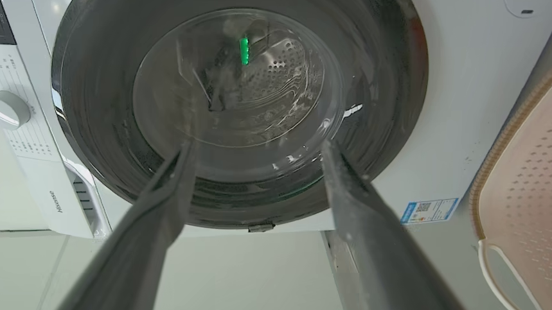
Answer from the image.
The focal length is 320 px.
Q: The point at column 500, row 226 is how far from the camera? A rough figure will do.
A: 49 centimeters
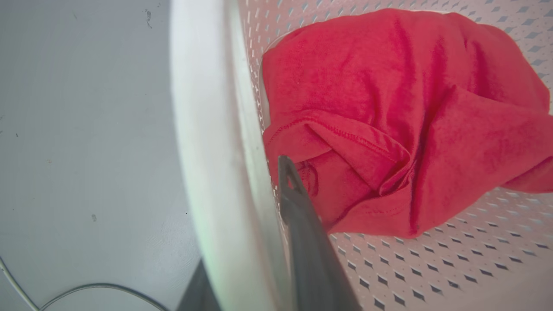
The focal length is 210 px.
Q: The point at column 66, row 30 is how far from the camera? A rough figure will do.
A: 42 centimeters
